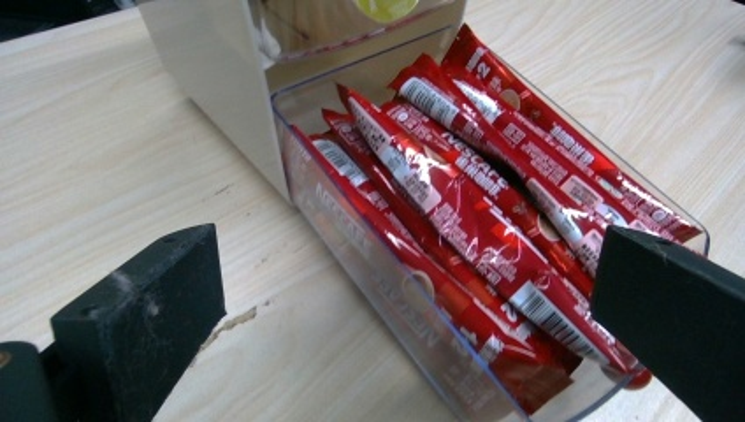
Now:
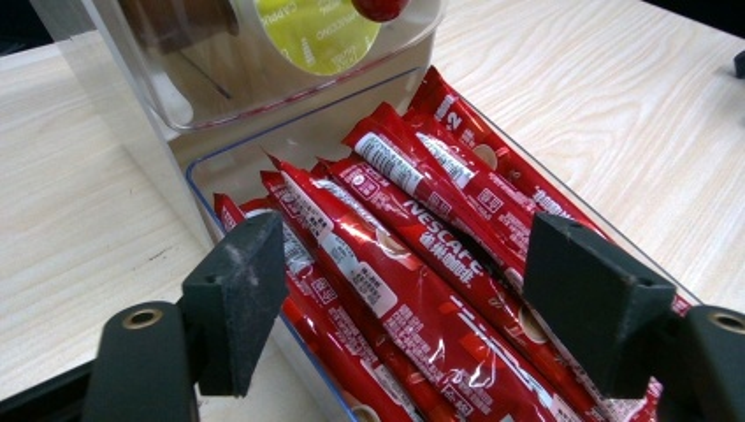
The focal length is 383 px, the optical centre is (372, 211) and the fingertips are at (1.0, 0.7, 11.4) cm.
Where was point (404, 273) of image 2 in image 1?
[446, 179]
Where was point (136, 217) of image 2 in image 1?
[201, 159]
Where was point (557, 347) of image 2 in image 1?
[567, 242]
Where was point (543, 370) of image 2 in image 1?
[556, 260]
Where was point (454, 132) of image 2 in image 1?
[483, 80]
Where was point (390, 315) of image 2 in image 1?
[436, 210]
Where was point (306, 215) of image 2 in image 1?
[367, 134]
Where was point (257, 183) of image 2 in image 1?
[316, 120]
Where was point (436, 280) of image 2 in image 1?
[472, 185]
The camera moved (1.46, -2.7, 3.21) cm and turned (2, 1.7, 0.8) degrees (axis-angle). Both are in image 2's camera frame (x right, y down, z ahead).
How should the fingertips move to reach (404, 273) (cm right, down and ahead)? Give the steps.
Match in image 1: (446, 179)
Lens distortion: small
With the camera's turn undone = (446, 179) rotated by (-2, -1.7, -0.8) degrees = (434, 192)
Shift in y = 192 - 273 = -81 px
Pixels from centre = 192 - 211 = -19 px
Depth = (focal length * move down - pixels from centre * move ahead) / shift = (383 * (-2.7) - (-19) * 3.21) / (-81) = (-1034.1 - (-60.99)) / (-81) = -973.11 / (-81) = 12.0 cm
Right of the camera = (x - centre x) * depth / focal length = (404 - 372) * 12.0 / 383 = 1.0 cm
Down from the camera = (y - centre y) * depth / focal length = (273 - 211) * 12.0 / 383 = 1.9 cm
Offset = (right, down, depth) - fingertips = (1.0, 1.9, 12.0) - (1.0, 0.7, 11.4) = (0.0, 1.2, 0.6) cm
Is that point where the fingertips would close? maybe
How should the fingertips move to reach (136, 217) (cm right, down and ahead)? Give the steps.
Match in image 1: (201, 159)
Lens distortion: small
With the camera's turn undone = (201, 159) rotated by (-2, -1.7, -0.8) degrees = (187, 174)
Shift in x = 187 - 136 = 51 px
Pixels from centre = 187 - 372 = -185 px
Depth = (focal length * move right - pixels from centre * move ahead) / shift = (383 * 1.46 - (-185) * 3.21) / 51 = (559.18 - (-593.85)) / 51 = 1153.03 / 51 = 22.6 cm
Right of the camera = (x - centre x) * depth / focal length = (136 - 372) * 22.6 / 383 = -13.9 cm
Down from the camera = (y - centre y) * depth / focal length = (217 - 211) * 22.6 / 383 = 0.4 cm
Offset = (right, down, depth) - fingertips = (-13.9, 0.4, 22.6) - (1.0, 0.7, 11.4) = (-14.9, -0.3, 11.2) cm
Is that point where the fingertips would close? no
